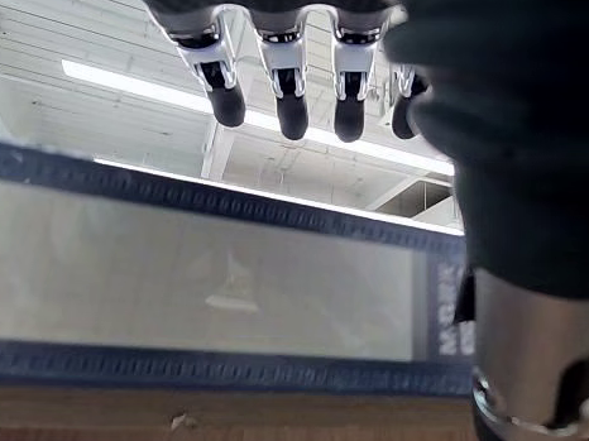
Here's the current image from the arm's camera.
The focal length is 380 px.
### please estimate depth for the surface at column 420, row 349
approx. 5.5 inches

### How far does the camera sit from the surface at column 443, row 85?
approx. 2.0 inches

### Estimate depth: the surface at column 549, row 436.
approx. 2.6 inches

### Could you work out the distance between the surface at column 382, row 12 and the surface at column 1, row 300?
approx. 5.0 inches

